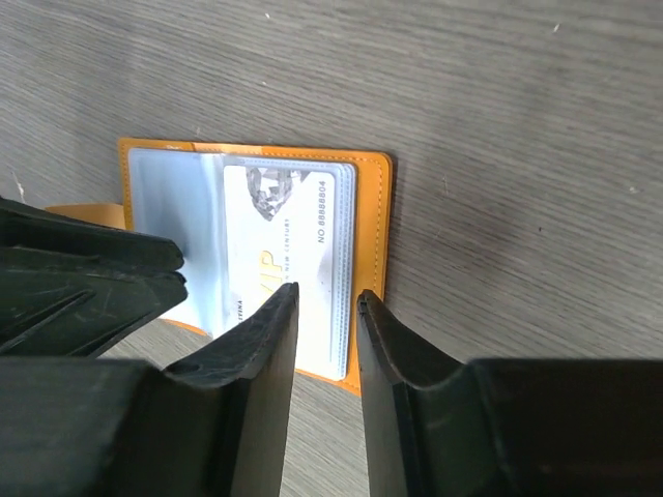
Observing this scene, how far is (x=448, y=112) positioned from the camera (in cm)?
13.9

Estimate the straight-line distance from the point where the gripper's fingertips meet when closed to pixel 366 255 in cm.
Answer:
2.5

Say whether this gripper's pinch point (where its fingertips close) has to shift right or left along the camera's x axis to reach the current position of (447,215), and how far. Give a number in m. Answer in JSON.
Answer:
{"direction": "right", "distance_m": 0.044}

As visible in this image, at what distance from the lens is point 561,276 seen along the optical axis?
133mm

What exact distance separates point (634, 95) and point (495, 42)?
0.139 ft

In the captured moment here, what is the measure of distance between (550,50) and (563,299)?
79 millimetres

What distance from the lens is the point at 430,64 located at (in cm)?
13.8

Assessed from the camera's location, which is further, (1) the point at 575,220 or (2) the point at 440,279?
(2) the point at 440,279

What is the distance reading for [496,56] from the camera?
128 millimetres

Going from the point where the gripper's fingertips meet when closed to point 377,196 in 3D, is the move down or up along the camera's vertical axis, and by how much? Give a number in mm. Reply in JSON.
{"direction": "up", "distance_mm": 38}

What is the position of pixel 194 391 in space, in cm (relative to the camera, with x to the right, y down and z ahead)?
(-1.5, 1.6, 4.4)

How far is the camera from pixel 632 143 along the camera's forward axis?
116 mm

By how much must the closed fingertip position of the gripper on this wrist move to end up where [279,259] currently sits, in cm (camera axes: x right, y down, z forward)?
(-2.1, -1.3, 2.8)

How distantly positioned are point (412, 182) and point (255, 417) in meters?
0.106

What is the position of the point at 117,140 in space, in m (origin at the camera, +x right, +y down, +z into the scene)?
(-0.120, -0.060, 0.224)

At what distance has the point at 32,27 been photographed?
238 mm

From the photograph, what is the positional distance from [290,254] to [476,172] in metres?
0.081

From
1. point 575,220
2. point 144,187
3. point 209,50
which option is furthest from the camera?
point 144,187

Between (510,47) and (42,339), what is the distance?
0.196 metres

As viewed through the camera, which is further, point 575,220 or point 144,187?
point 144,187

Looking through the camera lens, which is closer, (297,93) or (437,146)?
(437,146)

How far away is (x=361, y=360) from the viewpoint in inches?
4.70

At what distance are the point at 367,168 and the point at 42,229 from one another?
0.146m

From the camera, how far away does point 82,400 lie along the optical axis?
3.3 centimetres

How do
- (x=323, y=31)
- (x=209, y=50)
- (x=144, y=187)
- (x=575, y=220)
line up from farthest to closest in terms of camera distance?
(x=144, y=187), (x=209, y=50), (x=323, y=31), (x=575, y=220)

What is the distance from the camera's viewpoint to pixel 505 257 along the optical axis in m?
0.141

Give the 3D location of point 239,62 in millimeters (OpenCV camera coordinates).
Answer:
(-40, -80, 175)
